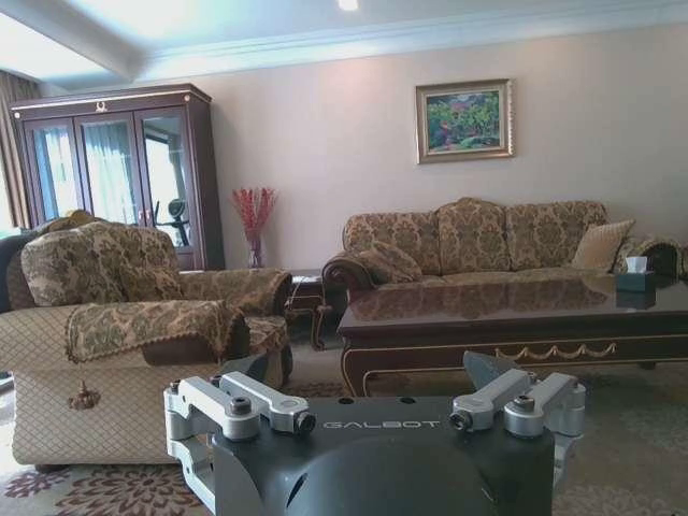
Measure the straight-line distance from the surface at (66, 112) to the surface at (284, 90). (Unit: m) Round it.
1.8 m.
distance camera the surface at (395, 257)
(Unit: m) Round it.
3.0 m.
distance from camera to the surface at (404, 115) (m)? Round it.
3.6 m.
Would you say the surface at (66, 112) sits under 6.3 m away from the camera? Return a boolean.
True
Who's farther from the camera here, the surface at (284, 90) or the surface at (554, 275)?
The surface at (284, 90).
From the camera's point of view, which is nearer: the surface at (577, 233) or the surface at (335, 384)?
The surface at (335, 384).
